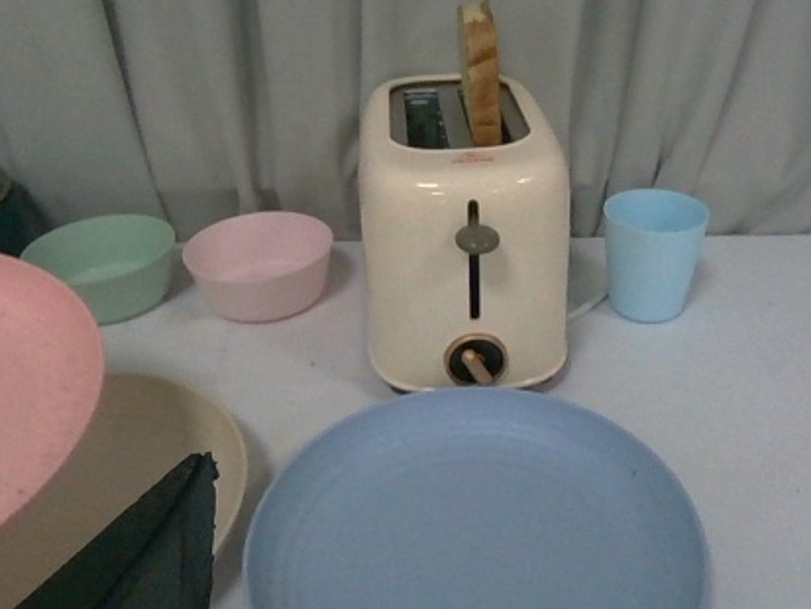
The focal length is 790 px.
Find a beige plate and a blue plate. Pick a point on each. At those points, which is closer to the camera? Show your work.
Beige plate: at (152, 421), depth ≈ 49.0 cm
Blue plate: at (480, 562), depth ≈ 39.7 cm
Depths: 39.7 < 49.0
Closer: blue plate
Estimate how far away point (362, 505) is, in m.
0.428
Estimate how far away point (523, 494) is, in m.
0.435
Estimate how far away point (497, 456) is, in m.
0.460
